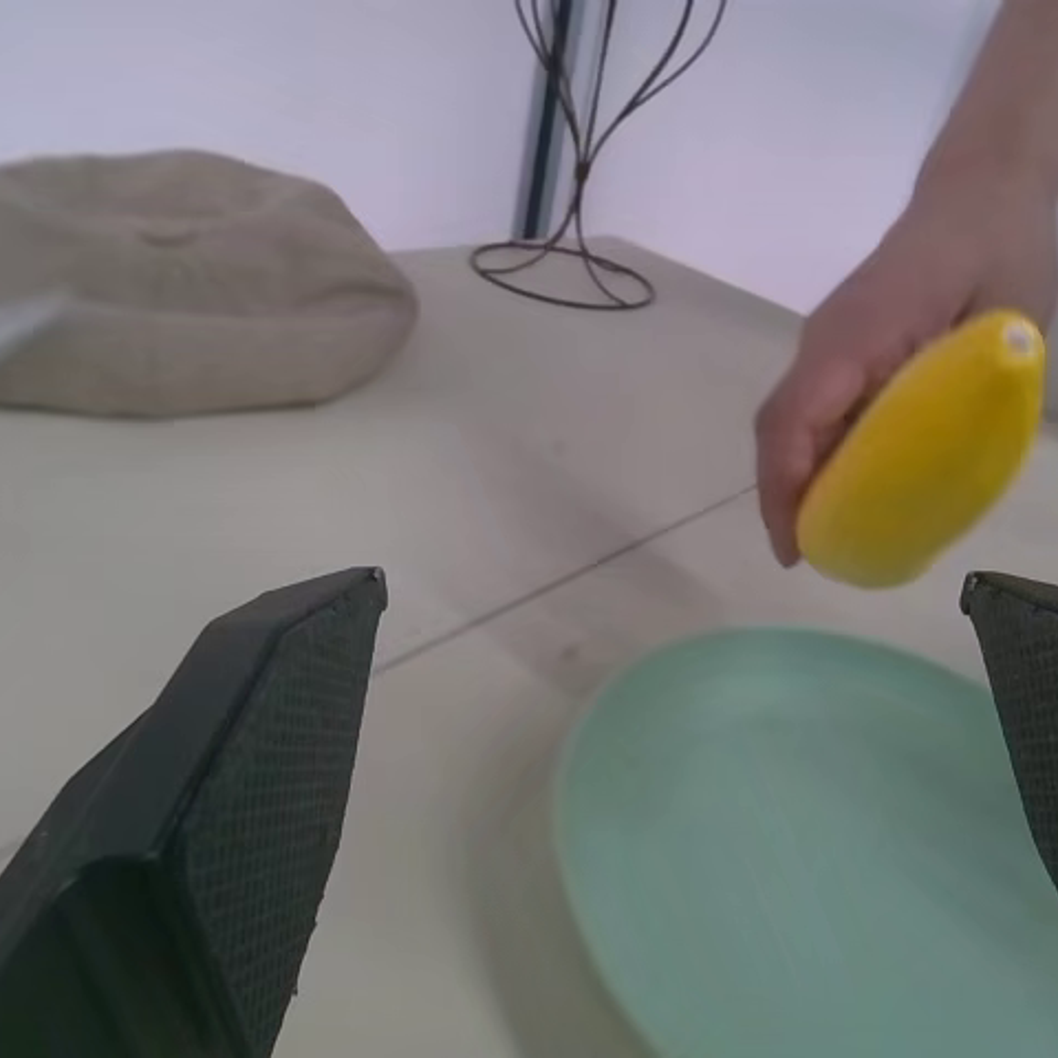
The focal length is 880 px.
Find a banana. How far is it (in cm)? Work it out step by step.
Position in the image: (922, 452)
Edges: (872, 401), (994, 504)
Size in the image = √((994 - 872)² + (504 - 401)²) = 160 px
Physical size ≈ 3.9 cm
Distance from the camera = focal length × physical size / size in the image = 880 × 3.9 / 160 = 21.4 cm
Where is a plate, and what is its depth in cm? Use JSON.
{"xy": [840, 838], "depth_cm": 26.4}
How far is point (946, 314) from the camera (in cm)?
28.0
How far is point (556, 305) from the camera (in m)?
0.713
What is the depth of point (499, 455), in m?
0.463
